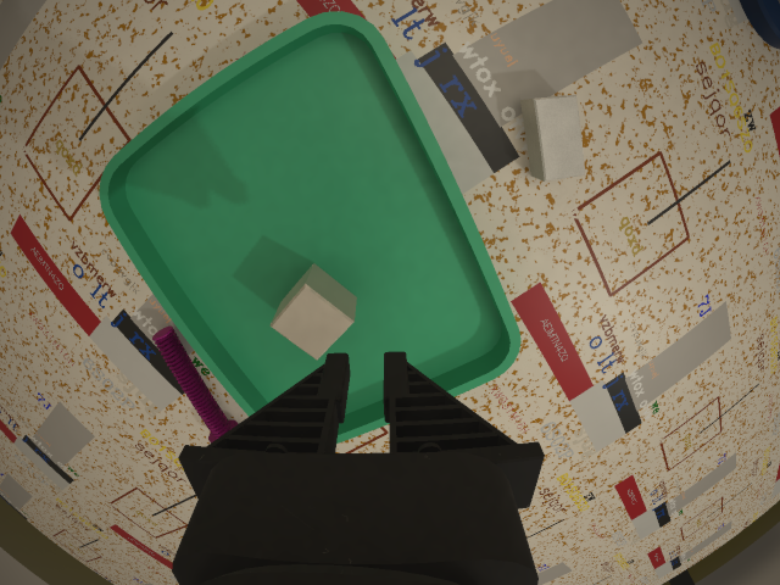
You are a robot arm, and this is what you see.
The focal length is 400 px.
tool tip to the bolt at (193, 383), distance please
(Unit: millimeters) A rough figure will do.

149

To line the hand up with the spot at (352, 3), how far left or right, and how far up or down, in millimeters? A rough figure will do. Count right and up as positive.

-9, 150

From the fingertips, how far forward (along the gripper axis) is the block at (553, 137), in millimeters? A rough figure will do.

66

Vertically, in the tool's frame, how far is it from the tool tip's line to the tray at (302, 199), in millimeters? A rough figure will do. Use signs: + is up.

48

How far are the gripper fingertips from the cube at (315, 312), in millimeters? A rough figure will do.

60

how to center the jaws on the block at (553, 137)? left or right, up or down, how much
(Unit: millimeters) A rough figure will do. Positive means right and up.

89, 82

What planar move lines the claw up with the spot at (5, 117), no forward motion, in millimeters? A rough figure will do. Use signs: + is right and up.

-253, 128

